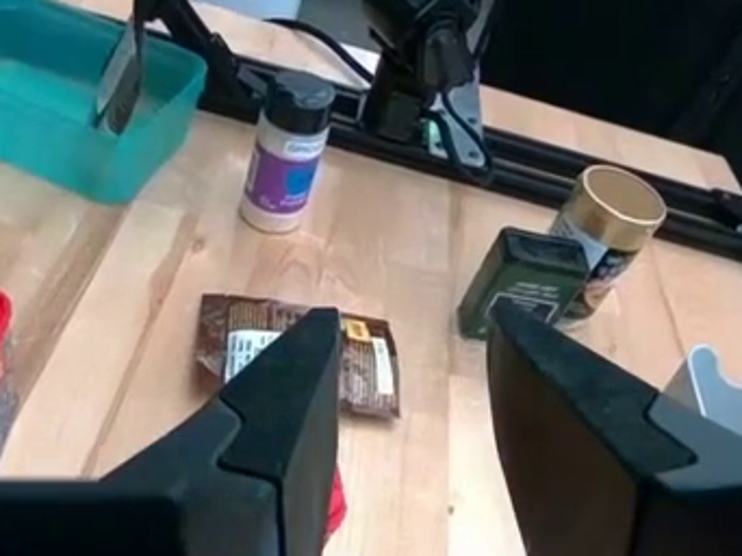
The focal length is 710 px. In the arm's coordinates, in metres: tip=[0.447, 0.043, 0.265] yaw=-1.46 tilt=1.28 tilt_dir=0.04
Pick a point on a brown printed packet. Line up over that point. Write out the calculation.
Brown printed packet: at (250, 318)
Going straight down, the gripper lands: below the image
Gap right in the image ≈ -0.019 m
Gap up in the image ≈ 0.228 m
Image right, in the arm's axes = (cos(yaw), sin(yaw)) = (cos(-1.46), sin(-1.46)) = (0.111, -0.994)
Image up, in the arm's axes = (-sin(yaw), cos(yaw)) = (0.994, 0.111)
Move = gap right × image right + gap up × image up = -0.019 × (0.111, -0.994) + 0.228 × (0.994, 0.111) = (0.225, 0.044) m
Target = tip + move = (0.447, 0.043) + (0.225, 0.044) = (0.672, 0.087) m
Distance to move = √(0.225² + 0.044²) = 0.229 m
Lined up to begin with (within 0.02 m)? 0.229 ≥ 0.02, so no
